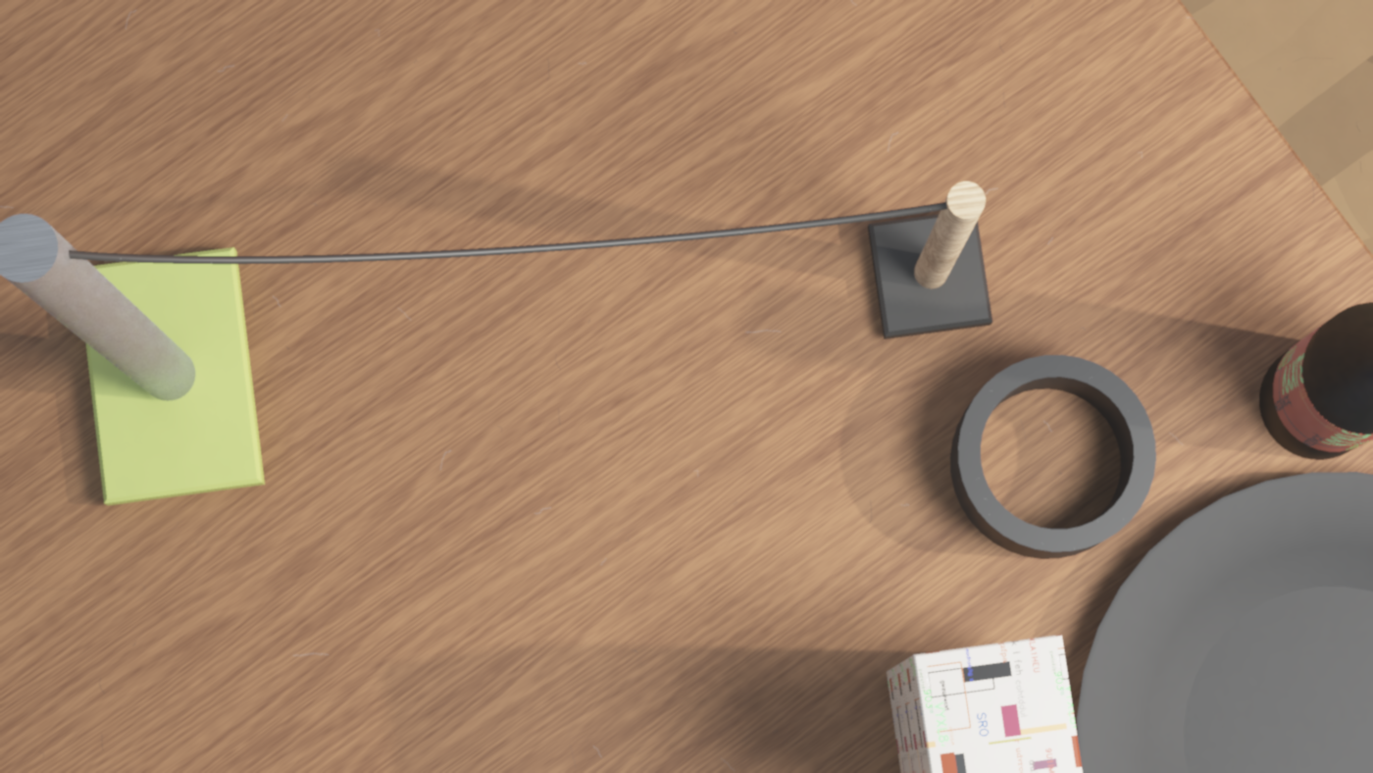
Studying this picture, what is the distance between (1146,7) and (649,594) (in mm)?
399

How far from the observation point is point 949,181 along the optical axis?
5.538 ft

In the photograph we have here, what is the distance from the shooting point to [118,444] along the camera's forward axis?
165.3cm

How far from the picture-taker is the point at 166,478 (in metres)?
1.651

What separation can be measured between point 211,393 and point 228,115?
0.483 ft

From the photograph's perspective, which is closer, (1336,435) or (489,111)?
(1336,435)

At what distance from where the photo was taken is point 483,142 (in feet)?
5.542

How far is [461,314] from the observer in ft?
5.505

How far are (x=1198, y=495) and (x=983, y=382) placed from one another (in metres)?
0.124

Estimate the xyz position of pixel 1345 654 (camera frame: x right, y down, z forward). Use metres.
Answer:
(0.331, 0.135, 1.652)

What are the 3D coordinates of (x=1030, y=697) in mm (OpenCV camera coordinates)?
(154, 139, 1470)

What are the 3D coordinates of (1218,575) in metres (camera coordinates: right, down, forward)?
(0.267, 0.095, 1.649)

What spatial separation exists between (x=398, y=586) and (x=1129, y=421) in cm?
37.6

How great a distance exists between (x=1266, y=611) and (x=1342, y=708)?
0.061 metres

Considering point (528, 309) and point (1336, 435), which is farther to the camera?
point (528, 309)

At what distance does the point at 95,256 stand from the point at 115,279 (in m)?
0.349

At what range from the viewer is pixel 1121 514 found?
1.618 m

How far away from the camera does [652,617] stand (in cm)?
165.9

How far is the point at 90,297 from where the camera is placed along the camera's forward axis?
1366mm

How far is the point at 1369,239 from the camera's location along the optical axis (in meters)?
2.629
